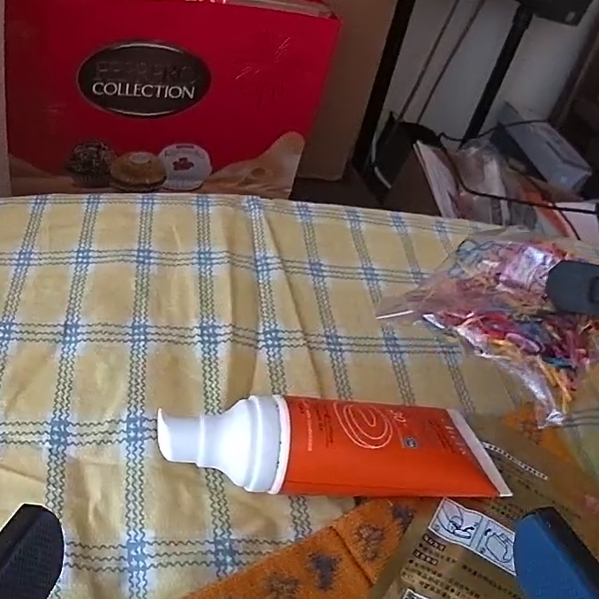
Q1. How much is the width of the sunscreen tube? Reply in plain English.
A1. A gripper closing on the sunscreen tube needs an opening of about 3.1 centimeters.

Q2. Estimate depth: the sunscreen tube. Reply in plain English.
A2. Along the camera's viewing axis, the sunscreen tube is 16.9 centimeters out.

